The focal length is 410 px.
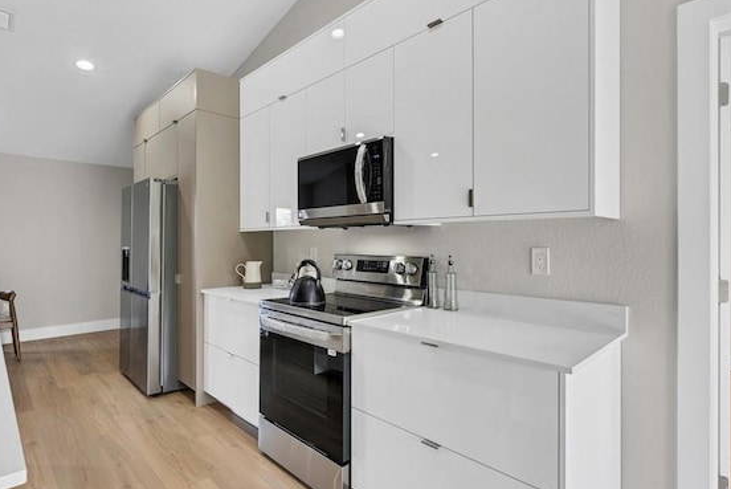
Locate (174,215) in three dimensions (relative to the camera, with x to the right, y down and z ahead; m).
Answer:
(-1.60, -0.24, 3.43)

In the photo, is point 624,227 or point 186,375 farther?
point 186,375

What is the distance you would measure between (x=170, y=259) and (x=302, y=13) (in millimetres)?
2269

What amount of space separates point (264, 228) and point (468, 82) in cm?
188

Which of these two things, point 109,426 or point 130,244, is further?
point 130,244

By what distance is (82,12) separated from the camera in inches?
120

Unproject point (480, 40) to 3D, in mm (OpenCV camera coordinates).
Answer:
(475, -847, 1711)

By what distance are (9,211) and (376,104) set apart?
5.15 meters

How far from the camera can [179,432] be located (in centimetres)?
271

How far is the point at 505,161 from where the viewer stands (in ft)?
5.39

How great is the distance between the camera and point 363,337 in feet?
5.96

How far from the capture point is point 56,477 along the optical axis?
7.15 feet

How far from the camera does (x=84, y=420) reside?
2865 mm

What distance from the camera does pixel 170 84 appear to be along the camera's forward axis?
13.0 ft

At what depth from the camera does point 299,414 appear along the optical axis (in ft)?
6.92

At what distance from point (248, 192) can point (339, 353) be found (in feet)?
6.02

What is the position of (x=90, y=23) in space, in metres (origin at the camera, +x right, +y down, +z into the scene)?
(-2.10, -1.69, 3.14)

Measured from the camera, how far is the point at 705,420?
4.86 feet

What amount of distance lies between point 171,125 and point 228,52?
84 centimetres

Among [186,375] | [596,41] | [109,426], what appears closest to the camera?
[596,41]

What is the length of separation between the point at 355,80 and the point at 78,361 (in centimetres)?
412

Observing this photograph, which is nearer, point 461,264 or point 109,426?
point 461,264

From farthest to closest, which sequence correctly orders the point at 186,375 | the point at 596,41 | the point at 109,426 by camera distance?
the point at 186,375
the point at 109,426
the point at 596,41
